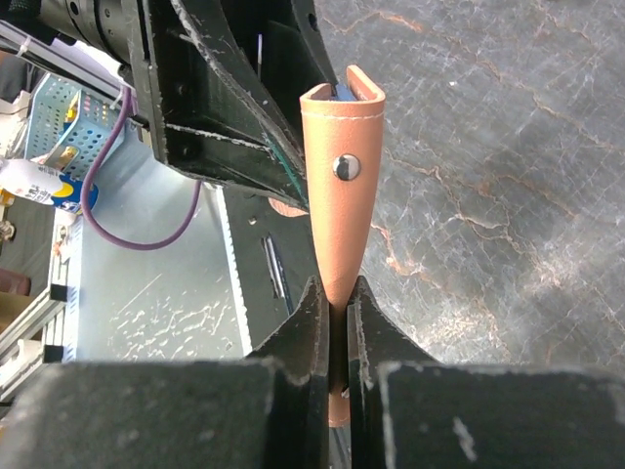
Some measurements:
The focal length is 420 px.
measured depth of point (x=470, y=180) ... 31.6 centimeters
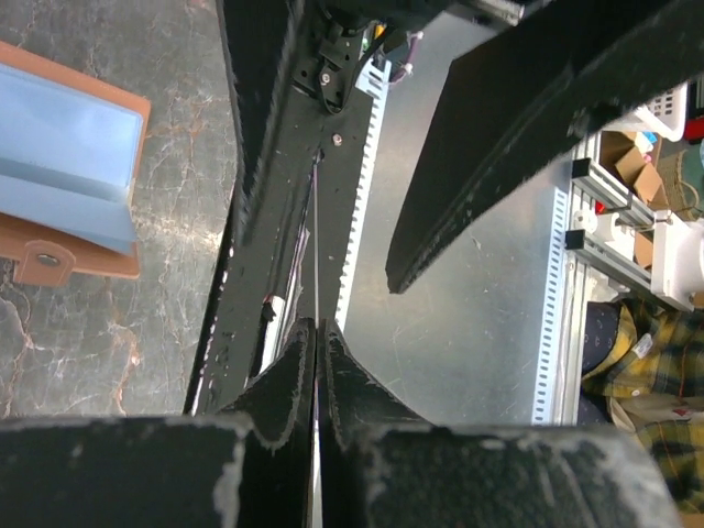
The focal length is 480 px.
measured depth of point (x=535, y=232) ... 66.3 centimeters
